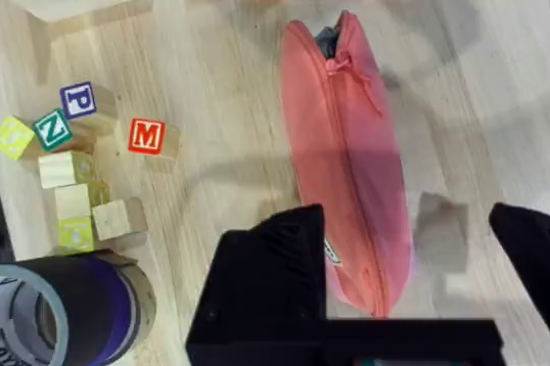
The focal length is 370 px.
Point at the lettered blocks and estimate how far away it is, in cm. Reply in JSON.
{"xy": [76, 153], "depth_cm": 33.1}
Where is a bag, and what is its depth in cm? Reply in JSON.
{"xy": [347, 165], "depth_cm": 24.8}
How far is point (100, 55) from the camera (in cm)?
35.7
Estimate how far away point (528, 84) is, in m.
0.34
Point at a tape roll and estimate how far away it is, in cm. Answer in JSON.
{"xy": [71, 308], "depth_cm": 25.4}
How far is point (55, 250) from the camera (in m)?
0.35
